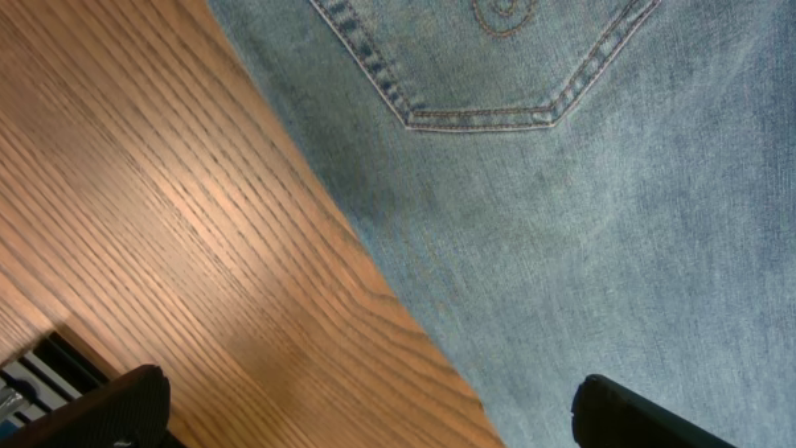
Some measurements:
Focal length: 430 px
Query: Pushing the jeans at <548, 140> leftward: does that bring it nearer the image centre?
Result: yes
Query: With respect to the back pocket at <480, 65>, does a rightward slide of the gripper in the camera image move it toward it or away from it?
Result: toward it
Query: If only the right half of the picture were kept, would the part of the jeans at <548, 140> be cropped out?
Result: no
